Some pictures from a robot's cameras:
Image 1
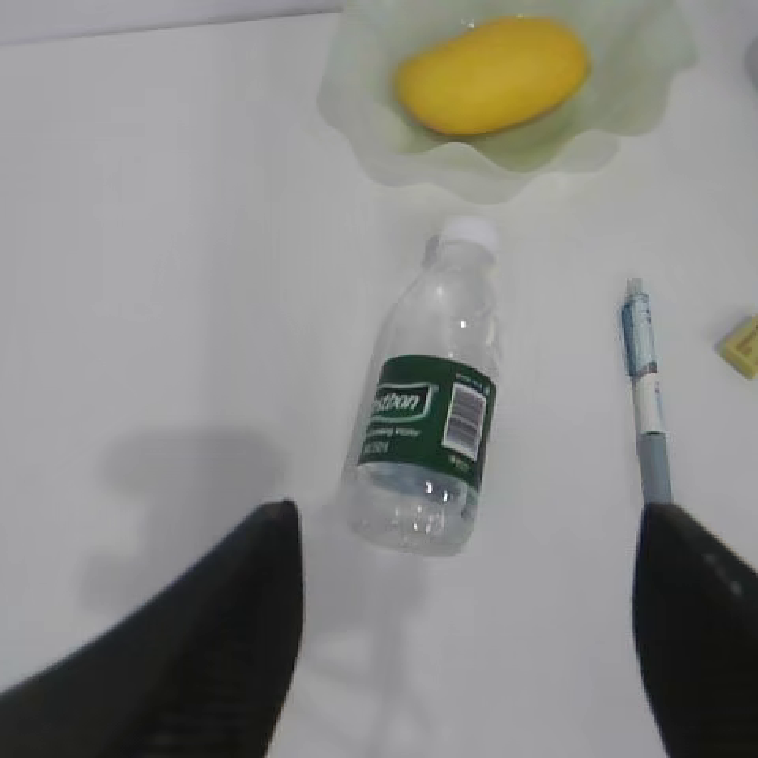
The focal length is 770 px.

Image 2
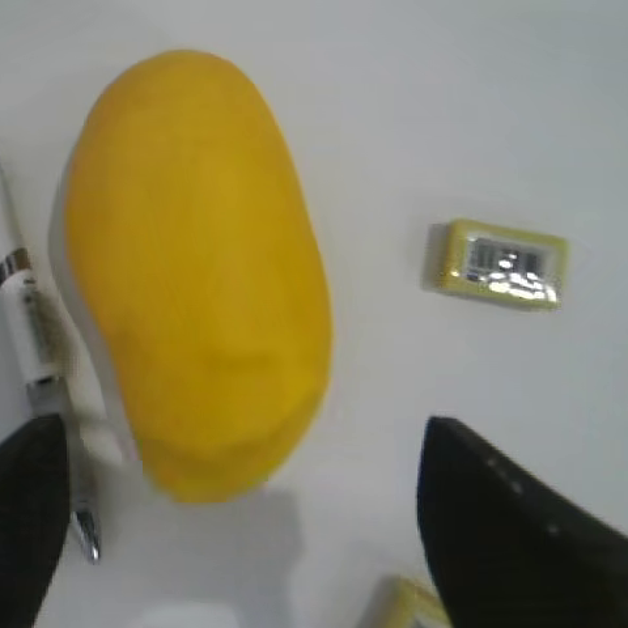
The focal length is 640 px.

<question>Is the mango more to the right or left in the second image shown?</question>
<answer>Left</answer>
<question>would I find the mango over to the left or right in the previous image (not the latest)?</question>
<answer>Right</answer>
